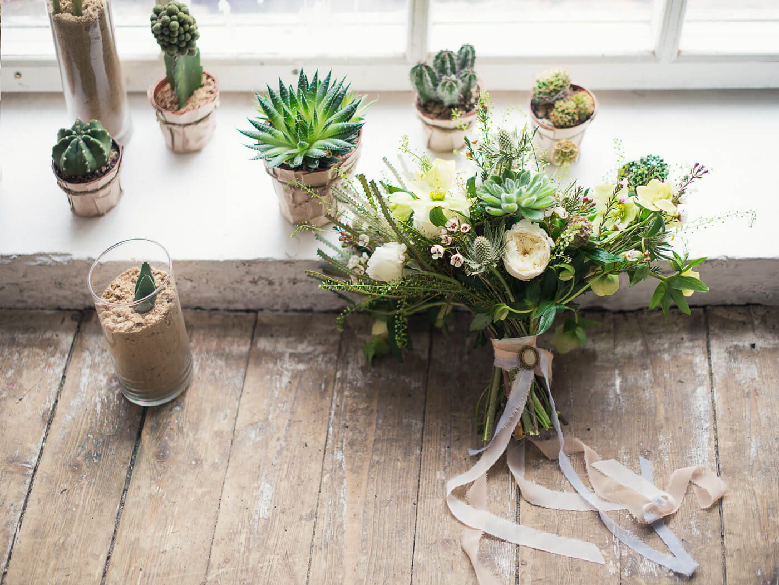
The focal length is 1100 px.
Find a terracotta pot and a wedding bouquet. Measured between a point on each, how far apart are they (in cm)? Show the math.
Terracotta pot: pixel (315, 181), depth ≈ 119.1 cm
Wedding bouquet: pixel (508, 278), depth ≈ 113.6 cm
Gap in the image plane ≈ 22.9 cm
Depth gap = 119.1 - 113.6 = 5.5 cm
Straight-line distance = sqrt(gap in the image plane^2 + depth gap^2) = sqrt(22.9^2 + 5.5^2) = 23.6 cm
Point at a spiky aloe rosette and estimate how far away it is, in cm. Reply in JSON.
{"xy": [306, 124], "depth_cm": 116.0}
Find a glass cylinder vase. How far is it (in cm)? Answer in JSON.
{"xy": [142, 321], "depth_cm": 113.4}
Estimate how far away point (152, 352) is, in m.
1.160
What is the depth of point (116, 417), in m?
1.211
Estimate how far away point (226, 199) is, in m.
1.299
